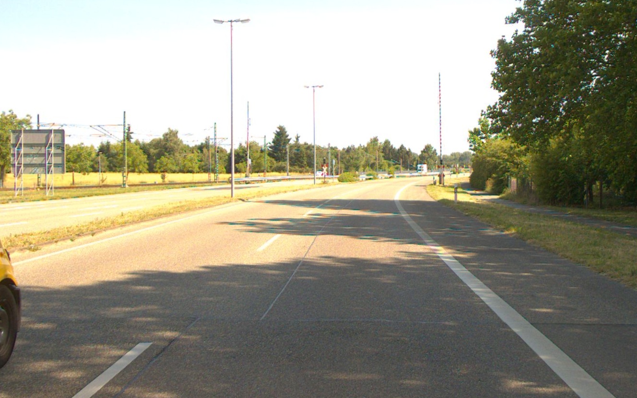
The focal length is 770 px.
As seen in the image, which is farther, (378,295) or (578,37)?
(578,37)

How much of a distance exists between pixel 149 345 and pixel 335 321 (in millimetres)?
1967

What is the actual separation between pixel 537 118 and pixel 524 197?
19448 millimetres

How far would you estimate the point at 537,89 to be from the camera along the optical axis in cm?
3213

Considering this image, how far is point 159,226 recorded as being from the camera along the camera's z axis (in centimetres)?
2134

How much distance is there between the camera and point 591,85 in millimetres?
30907

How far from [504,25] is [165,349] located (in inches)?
1277

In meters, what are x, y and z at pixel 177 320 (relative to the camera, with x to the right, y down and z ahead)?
(-1.44, 1.18, 8.07)

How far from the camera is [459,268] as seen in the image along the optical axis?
1241 centimetres

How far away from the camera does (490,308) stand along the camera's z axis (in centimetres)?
873

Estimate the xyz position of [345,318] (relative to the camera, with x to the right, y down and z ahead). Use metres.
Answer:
(0.29, 1.19, 8.16)

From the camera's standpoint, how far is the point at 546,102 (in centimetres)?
3197

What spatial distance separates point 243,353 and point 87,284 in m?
4.61

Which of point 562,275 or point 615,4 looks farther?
point 615,4

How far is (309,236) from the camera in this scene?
18.6 meters

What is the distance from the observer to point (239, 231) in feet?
65.3

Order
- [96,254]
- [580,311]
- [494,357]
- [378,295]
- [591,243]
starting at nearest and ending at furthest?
[494,357]
[580,311]
[378,295]
[96,254]
[591,243]

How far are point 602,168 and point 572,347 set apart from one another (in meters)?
39.7

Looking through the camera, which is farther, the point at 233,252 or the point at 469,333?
the point at 233,252

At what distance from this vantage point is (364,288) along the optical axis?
33.3 feet

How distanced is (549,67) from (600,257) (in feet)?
61.7

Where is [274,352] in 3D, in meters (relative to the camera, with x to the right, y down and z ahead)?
(-0.37, 1.24, 6.62)

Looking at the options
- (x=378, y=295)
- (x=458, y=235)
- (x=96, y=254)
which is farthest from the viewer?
(x=458, y=235)
